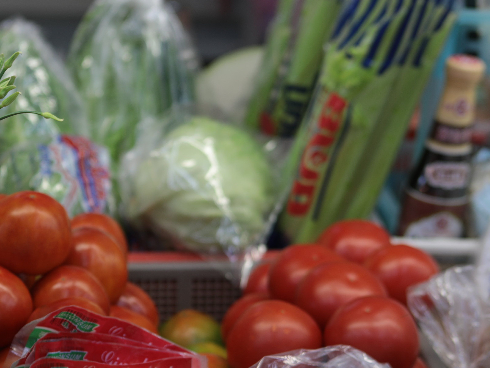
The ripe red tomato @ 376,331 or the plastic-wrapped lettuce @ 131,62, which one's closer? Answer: the ripe red tomato
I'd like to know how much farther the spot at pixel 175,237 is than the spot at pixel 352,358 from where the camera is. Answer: about 12.5 inches
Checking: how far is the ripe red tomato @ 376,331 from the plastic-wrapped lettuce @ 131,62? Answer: about 25.4 inches
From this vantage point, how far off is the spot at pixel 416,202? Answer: about 45.0 inches
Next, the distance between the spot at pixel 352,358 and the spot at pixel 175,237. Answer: about 14.1 inches
